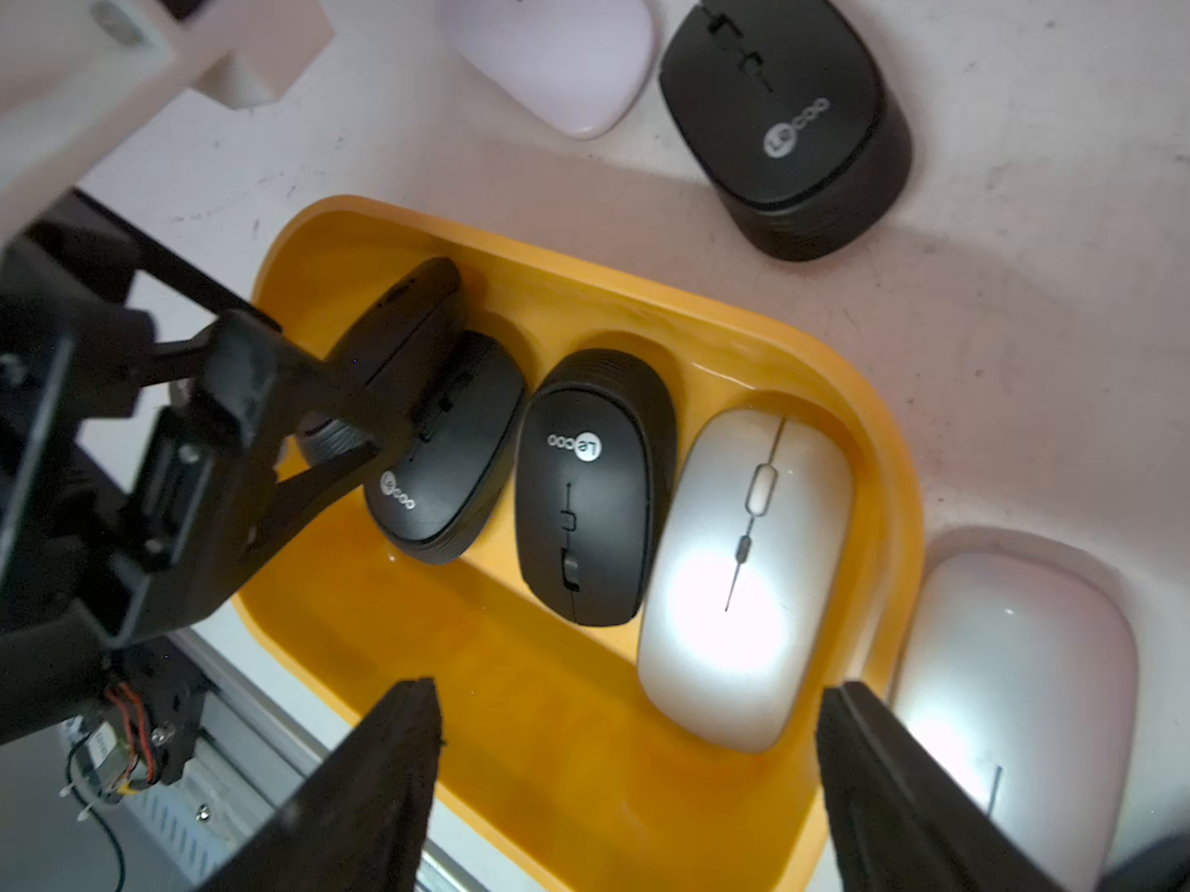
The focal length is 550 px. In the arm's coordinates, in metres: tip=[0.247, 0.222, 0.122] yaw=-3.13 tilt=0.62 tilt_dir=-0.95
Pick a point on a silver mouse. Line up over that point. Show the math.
Silver mouse: pixel (737, 592)
Going straight down, the gripper lands at: (749, 582)
Offset right in the image ≈ -0.004 m
Offset up in the image ≈ -0.003 m
Image right, in the arm's axes = (cos(yaw), sin(yaw)) = (cos(-3.13), sin(-3.13)) = (-1.000, -0.012)
Image up, in the arm's axes = (-sin(yaw), cos(yaw)) = (0.012, -1.000)
Move = offset right × image right + offset up × image up = -0.004 × (-1.000, -0.012) + (-0.003) × (0.012, -1.000) = (0.004, 0.003) m
New position = tip + move = (0.247, 0.222) + (0.004, 0.003) = (0.251, 0.225) m
Length of the move = √(0.004² + 0.003²) = 0.005 m
Lined up before the move (within 0.02 m)? 0.005 < 0.02, so yes
